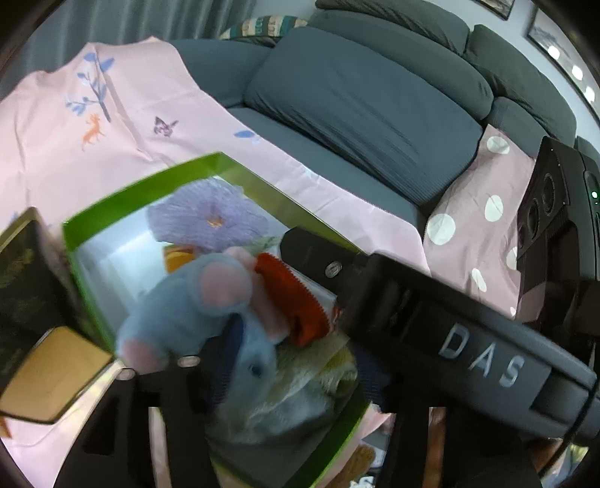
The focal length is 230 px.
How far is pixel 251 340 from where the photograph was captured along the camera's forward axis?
123mm

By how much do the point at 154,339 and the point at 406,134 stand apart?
0.588m

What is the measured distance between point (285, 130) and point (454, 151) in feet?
1.453

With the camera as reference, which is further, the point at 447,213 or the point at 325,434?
the point at 447,213

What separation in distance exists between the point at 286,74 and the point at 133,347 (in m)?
0.682

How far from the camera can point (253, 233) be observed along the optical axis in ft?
0.672

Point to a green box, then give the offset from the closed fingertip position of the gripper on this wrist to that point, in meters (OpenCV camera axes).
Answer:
[209,165], offset (-0.103, -0.142, 0.113)

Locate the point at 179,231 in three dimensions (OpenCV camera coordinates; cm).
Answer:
(-8.8, -1.9, 15.7)

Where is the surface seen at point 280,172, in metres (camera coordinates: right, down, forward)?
(-0.030, -0.148, 0.387)

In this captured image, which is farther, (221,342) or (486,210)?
(486,210)

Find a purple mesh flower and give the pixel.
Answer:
(209,217)

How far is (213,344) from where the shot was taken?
0.085m

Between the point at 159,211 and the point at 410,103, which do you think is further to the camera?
the point at 410,103

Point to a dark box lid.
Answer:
(26,277)

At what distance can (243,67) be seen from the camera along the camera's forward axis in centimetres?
52.4

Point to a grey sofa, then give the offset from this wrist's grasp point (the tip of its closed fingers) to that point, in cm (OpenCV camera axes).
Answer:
[368,101], offset (17.4, -41.4, 32.5)

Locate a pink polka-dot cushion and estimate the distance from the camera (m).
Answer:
(483, 210), 0.402 m

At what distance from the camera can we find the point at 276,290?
13.8 cm

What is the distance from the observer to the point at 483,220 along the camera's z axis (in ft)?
1.346

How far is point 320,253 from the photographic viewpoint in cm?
9.2

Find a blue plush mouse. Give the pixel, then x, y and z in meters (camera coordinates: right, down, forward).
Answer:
[187, 308], at (-0.054, 0.026, 0.103)

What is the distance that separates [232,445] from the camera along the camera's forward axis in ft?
0.386

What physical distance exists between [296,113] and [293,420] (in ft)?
2.024
